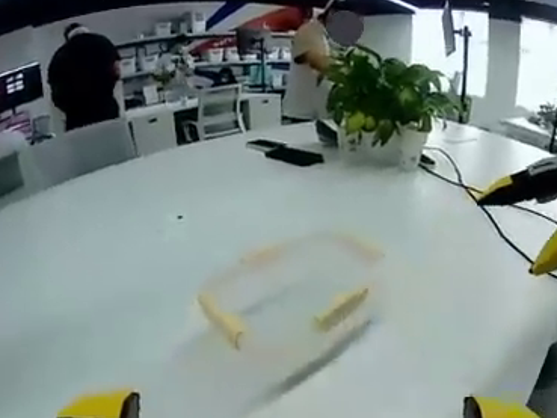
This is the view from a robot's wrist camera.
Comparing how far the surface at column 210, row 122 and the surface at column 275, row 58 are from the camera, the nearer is the surface at column 210, row 122.
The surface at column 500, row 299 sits 0.33m from the camera.
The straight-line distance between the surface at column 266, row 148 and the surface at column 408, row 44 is 5.82m.
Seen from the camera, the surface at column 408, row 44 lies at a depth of 5.27m.
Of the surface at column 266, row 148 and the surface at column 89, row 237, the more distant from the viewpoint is the surface at column 266, row 148.
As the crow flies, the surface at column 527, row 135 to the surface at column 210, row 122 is 3.36m.
